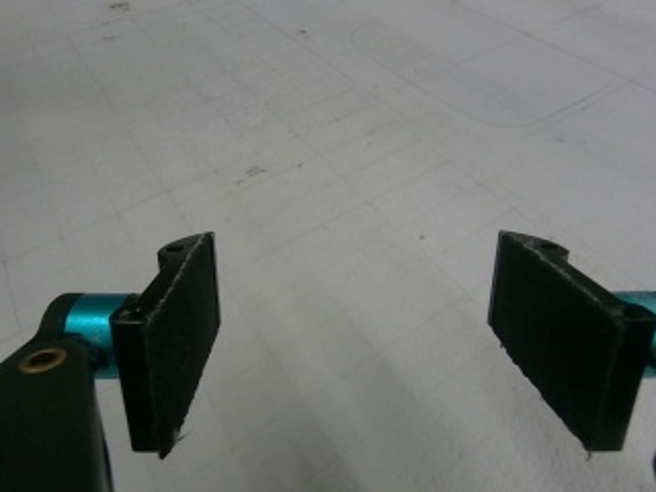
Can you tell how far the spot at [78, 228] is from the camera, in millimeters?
about 188 mm
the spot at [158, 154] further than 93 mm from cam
yep
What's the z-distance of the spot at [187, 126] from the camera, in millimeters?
about 235 mm
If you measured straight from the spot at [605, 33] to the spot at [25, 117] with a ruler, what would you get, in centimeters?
about 35.9 cm
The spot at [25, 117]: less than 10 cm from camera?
nope
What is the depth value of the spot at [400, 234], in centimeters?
about 18.3 cm
